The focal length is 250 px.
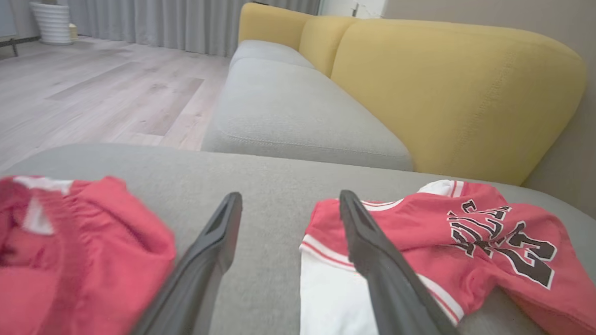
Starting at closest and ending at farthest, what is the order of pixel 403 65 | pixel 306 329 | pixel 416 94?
pixel 306 329 → pixel 416 94 → pixel 403 65

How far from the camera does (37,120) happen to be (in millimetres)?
1067

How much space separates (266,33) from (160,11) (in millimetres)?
1572

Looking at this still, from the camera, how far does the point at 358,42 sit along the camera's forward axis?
1233 millimetres

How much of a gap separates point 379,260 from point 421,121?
0.761 meters

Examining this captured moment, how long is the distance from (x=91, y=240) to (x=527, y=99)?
806mm

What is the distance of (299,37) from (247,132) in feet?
7.739

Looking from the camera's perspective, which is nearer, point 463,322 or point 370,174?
point 463,322

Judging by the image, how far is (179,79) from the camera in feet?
6.756

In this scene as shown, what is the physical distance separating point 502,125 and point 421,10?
3.362 ft

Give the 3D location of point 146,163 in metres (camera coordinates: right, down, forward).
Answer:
(-0.218, -0.006, 0.347)

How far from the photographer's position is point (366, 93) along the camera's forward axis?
1.084 metres

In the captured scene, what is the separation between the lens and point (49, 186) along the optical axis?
0.185m

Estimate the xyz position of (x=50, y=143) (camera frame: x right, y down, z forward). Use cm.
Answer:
(-100.3, -10.1, 93.7)

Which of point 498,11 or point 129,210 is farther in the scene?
point 498,11

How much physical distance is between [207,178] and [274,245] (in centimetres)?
14.6

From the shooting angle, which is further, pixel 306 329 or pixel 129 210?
pixel 129 210

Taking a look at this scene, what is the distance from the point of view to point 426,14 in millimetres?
1263

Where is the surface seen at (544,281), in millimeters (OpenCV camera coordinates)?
(251, 116, 243)

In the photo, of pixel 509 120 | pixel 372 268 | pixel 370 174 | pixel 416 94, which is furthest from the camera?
pixel 416 94

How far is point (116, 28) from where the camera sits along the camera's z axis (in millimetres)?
3015

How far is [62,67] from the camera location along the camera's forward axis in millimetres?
1770

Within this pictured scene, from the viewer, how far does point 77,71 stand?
1.769 meters
